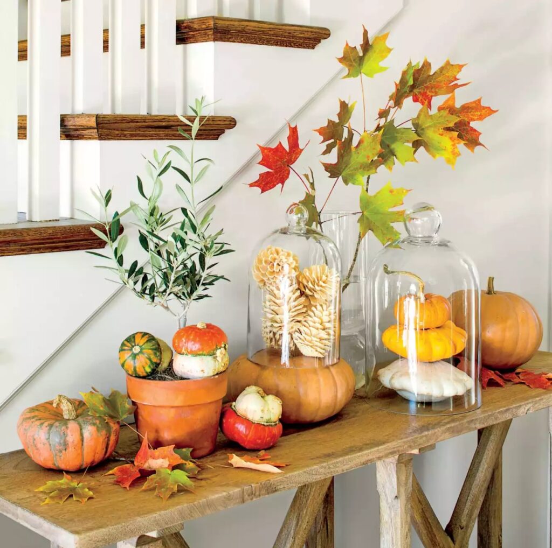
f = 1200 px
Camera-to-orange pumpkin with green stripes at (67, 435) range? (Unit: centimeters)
183 centimeters
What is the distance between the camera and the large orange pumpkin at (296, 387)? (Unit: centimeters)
205 centimeters
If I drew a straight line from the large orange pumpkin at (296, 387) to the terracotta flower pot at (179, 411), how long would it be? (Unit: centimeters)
25 centimeters
